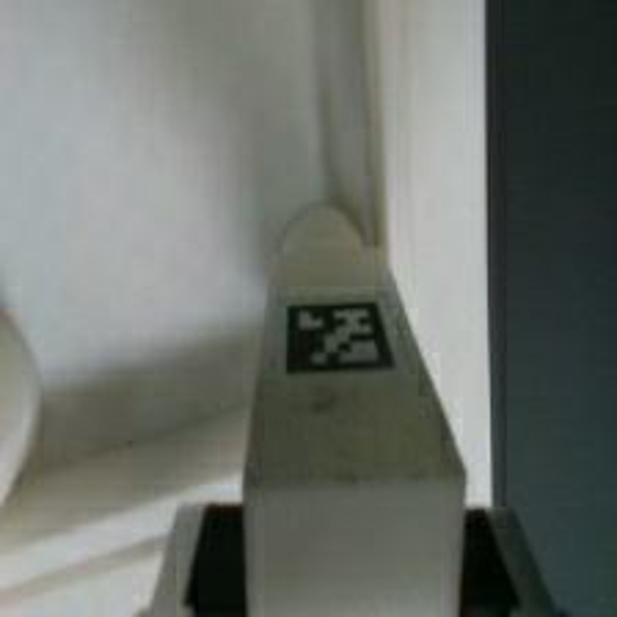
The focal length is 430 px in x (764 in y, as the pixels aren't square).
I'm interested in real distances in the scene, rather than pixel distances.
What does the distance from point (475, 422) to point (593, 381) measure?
0.06 m

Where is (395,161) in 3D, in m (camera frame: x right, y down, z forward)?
(0.022, -0.022, 0.119)

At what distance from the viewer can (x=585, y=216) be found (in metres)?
0.15

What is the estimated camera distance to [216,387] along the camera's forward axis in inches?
6.11

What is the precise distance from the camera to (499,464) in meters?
0.17

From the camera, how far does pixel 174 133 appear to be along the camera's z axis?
0.14 meters

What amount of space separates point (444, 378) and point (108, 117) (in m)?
0.11

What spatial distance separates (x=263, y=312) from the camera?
5.97 inches

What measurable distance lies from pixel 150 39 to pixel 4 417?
81 millimetres

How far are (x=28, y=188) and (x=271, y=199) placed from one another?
7.7 cm

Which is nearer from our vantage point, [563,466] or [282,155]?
[282,155]

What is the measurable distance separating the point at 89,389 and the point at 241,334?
0.05 metres

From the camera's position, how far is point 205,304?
15.0 cm

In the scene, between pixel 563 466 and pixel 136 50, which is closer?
pixel 136 50

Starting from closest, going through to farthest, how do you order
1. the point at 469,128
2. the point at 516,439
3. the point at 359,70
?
the point at 469,128
the point at 359,70
the point at 516,439

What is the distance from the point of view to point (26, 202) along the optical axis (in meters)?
0.14

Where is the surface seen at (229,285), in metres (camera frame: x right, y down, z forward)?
(-0.028, -0.004, 0.149)

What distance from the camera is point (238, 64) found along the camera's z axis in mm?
137

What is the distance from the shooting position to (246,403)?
0.514ft

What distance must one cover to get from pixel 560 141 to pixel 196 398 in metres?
0.14

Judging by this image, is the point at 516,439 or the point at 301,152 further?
the point at 516,439

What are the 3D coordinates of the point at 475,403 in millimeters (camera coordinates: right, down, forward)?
(49, 17, 132)

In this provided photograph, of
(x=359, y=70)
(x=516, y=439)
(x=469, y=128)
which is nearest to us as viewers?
(x=469, y=128)
